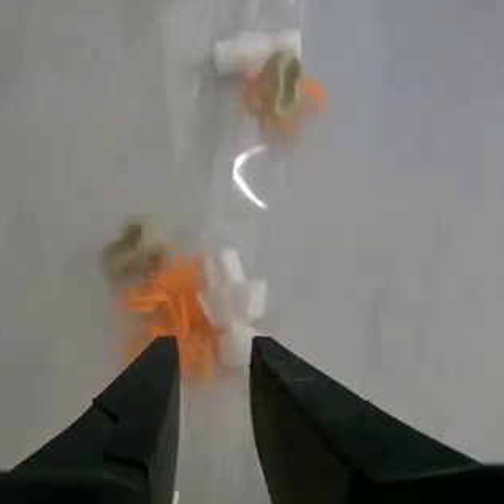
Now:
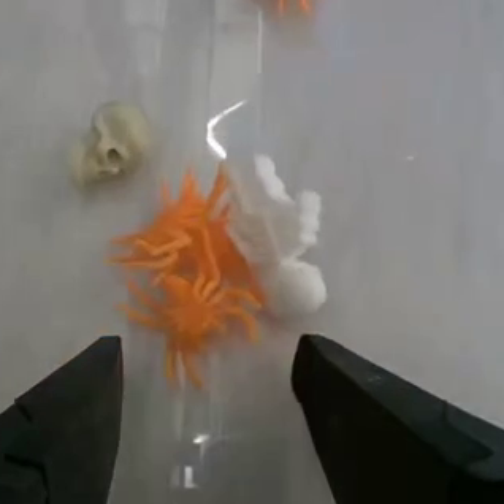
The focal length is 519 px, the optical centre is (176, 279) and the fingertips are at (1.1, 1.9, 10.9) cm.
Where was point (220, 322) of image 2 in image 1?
[185, 367]
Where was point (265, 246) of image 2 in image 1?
[222, 313]
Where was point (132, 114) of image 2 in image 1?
[151, 221]
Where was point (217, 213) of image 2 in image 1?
[194, 288]
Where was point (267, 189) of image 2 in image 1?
[229, 273]
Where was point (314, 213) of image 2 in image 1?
[261, 294]
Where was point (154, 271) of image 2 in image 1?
[140, 315]
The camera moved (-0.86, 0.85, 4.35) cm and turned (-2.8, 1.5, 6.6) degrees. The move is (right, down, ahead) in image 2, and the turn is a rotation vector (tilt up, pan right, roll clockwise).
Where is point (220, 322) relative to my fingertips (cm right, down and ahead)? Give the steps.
In image 1: (185, 367)
Lens distortion: small
With the camera's turn undone = (185, 367) rotated by (2.8, -1.5, -6.6) degrees = (180, 340)
Parallax in x = 180 - 220 = -40 px
Pixels from centre = 180 - 176 = 4 px
Depth = (focal length * move right - pixels from centre * move ahead) / parallax = (519 * (-0.86) - 4 * 4.35) / (-40) = (-446.34 - 17.4) / (-40) = -463.74 / (-40) = 11.6 cm
Right of the camera = (x - centre x) * depth / focal length = (220 - 176) * 11.6 / 519 = 1.0 cm
Down from the camera = (y - centre y) * depth / focal length = (322 - 279) * 11.6 / 519 = 1.0 cm
From the fingertips = (right, down, depth) - fingertips = (1.0, 1.0, 11.6) - (1.1, 1.9, 10.9) = (-0.1, -0.9, 0.7) cm
Would the fingertips close on that exact spot? maybe
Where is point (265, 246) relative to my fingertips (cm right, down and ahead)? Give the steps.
In image 1: (222, 313)
Lens distortion: small
With the camera's turn undone = (222, 313) rotated by (2.8, -1.5, -6.6) degrees = (210, 283)
Parallax in x = 210 - 265 = -55 px
Pixels from centre = 210 - 176 = 34 px
Depth = (focal length * move right - pixels from centre * move ahead) / parallax = (519 * (-0.86) - 34 * 4.35) / (-55) = (-446.34 - 147.9) / (-55) = -594.24 / (-55) = 10.8 cm
Right of the camera = (x - centre x) * depth / focal length = (265 - 176) * 10.8 / 519 = 1.9 cm
Down from the camera = (y - centre y) * depth / focal length = (246 - 279) * 10.8 / 519 = -0.7 cm
From the fingertips = (right, down, depth) - fingertips = (1.9, -0.7, 10.8) - (1.1, 1.9, 10.9) = (0.8, -2.6, -0.1) cm
Would the fingertips close on that exact spot? no
